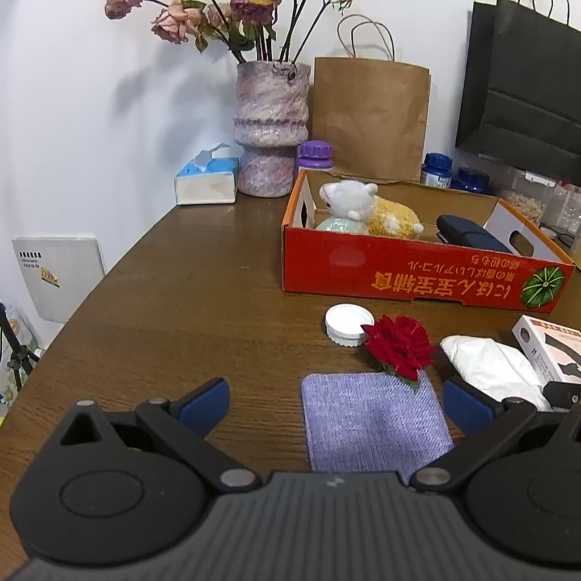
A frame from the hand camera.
Passing an item from the spot of the red rose at pixel (402,346) to the spot of the flower vase, which image direction does it move: right or left? Format: JSON
Answer: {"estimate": "left"}
Suppose a bug flipped the camera feed horizontally. Would the flower vase then show up to the left or right of the red rose at pixel (402,346)? Format: JSON
Answer: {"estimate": "right"}
After setting the jaws for the red rose at pixel (402,346) and then reaching for the flower vase, is the jaw gap too narrow or too wide? Format: JSON
Answer: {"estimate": "too narrow"}
If an ultrasonic sensor beside the lens pinged both, which echo would return first: the flower vase or the white lid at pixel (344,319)? Format: JSON
Answer: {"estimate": "the white lid"}
If the red rose at pixel (402,346) were set centered on the flower vase, would some of the flower vase still show around it when seen from above? Format: JSON
Answer: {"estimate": "yes"}
